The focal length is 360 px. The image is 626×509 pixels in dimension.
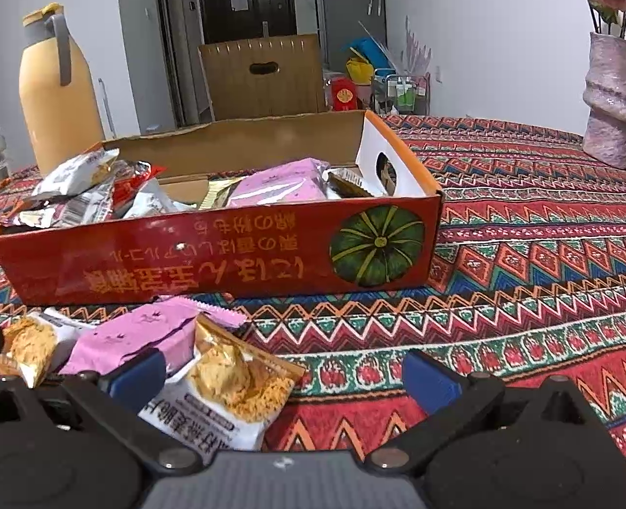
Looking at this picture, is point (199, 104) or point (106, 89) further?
point (199, 104)

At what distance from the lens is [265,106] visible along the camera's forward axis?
1.09 metres

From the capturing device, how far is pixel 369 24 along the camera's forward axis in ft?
8.24

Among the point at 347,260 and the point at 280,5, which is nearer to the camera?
the point at 347,260

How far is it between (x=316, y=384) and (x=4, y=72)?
3594mm

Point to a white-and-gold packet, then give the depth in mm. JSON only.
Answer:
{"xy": [231, 392], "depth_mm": 152}

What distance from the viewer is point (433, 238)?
21.6cm

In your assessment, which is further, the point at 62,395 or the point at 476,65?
the point at 476,65

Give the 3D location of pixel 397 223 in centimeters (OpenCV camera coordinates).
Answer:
(4.9, -1.8, 20.8)

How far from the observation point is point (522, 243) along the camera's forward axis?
28.2 cm

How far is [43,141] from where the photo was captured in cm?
46.8

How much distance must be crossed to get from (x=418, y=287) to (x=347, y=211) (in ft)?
0.27

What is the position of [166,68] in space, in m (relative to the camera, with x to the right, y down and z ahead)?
(-1.366, -1.794, 2.942)

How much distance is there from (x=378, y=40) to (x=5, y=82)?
10.653 feet

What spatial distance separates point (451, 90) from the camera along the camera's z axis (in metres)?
1.54

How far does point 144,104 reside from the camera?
2.53 metres

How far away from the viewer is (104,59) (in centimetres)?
212.3

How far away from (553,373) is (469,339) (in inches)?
2.33
